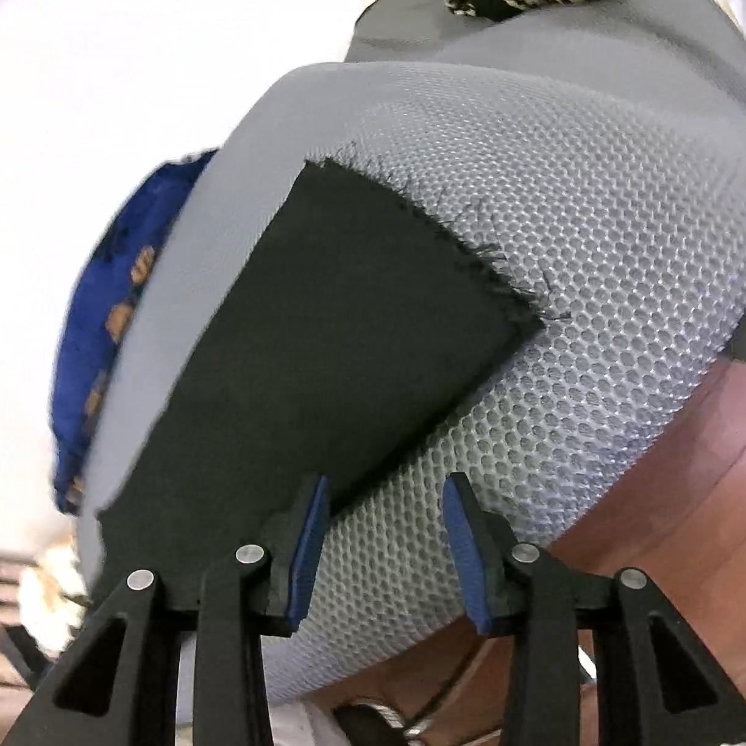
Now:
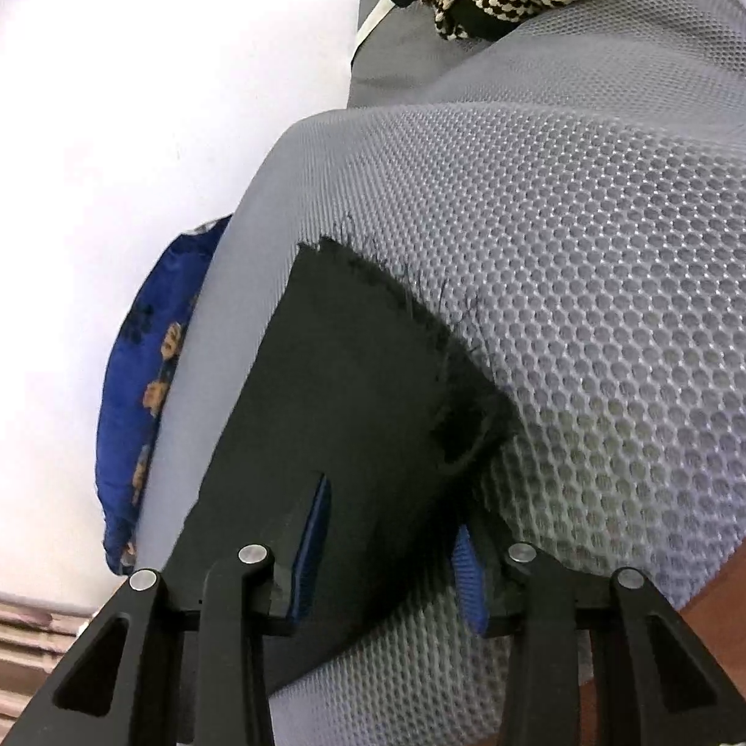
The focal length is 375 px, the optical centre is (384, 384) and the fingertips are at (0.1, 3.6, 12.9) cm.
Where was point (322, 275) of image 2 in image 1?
[328, 186]
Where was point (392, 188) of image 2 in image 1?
[395, 124]
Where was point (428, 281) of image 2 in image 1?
[426, 193]
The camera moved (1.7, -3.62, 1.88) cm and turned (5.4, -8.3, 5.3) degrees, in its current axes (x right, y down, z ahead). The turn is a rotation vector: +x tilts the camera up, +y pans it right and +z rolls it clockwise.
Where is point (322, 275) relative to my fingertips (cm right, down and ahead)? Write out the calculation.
Match in image 1: (328, 186)
Lens distortion: too large to triangulate
Depth ≈ 19.7 cm
Right of the camera ≈ -3.4 cm
Down from the camera ≈ -5.9 cm
Offset = (right, down, depth) − fingertips = (-3.4, -5.9, 19.7) − (0.1, 3.6, 12.9) = (-3.5, -9.5, 6.8) cm
Is that point where the fingertips would close? no
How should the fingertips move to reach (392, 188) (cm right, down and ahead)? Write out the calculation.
Match in image 1: (395, 124)
Lens distortion: too large to triangulate
Depth ≈ 18.1 cm
Right of the camera ≈ 0.4 cm
Down from the camera ≈ -10.5 cm
Offset = (right, down, depth) − fingertips = (0.4, -10.5, 18.1) − (0.1, 3.6, 12.9) = (0.3, -14.1, 5.2) cm
Is that point where the fingertips would close? no
